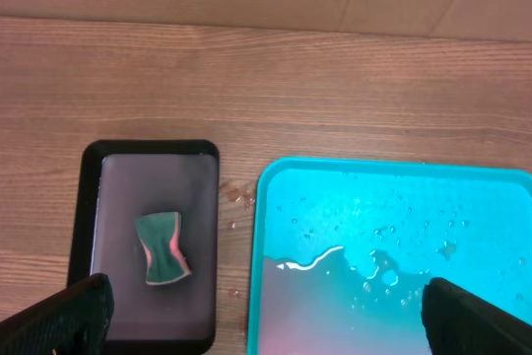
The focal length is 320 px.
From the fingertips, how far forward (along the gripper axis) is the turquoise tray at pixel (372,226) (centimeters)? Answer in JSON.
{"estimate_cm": 30.3}
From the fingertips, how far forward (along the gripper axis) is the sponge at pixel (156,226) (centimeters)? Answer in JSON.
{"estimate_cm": 27.6}
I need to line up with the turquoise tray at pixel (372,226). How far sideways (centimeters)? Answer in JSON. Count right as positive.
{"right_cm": 14.7}
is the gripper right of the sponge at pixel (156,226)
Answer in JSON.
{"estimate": true}
